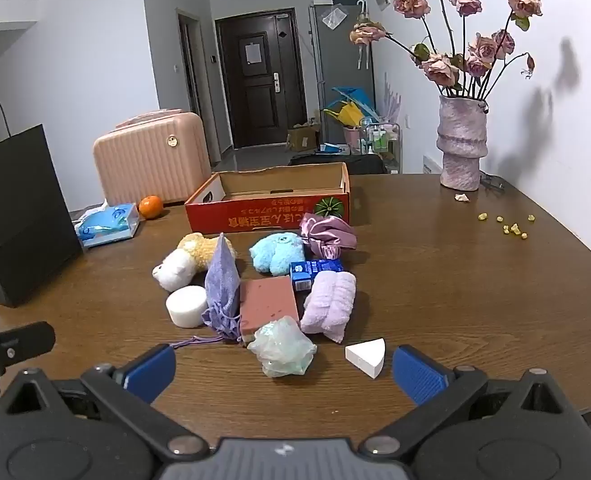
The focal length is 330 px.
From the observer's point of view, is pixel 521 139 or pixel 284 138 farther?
pixel 284 138

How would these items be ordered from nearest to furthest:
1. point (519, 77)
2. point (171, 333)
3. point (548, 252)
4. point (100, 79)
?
point (171, 333) → point (548, 252) → point (519, 77) → point (100, 79)

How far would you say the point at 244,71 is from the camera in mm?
4601

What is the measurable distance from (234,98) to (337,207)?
478.6 cm

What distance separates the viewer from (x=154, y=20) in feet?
8.22

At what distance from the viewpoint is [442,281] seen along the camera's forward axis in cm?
47.1

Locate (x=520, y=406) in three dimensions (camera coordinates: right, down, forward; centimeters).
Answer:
(5.5, 3.8, 5.9)

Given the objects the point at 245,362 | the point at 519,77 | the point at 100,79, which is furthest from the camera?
the point at 100,79

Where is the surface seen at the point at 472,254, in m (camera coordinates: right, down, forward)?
(0.310, 0.020, 0.528)

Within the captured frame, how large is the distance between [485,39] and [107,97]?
10.624ft

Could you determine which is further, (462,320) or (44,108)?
(44,108)

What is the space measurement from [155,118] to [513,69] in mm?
1014

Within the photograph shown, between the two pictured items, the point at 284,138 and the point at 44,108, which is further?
the point at 284,138

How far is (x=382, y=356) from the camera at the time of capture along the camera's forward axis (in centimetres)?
33.3

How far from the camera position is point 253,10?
13.412ft

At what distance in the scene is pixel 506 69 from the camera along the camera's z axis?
0.74m

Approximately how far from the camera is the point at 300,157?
1616 mm

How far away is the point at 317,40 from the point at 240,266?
3046mm

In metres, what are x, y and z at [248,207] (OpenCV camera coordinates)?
(-0.091, -0.064, 0.648)

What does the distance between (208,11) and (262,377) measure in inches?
209.46

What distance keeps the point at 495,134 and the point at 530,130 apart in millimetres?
211

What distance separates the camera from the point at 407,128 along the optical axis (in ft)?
6.75

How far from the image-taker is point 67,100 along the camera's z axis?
2.65 meters
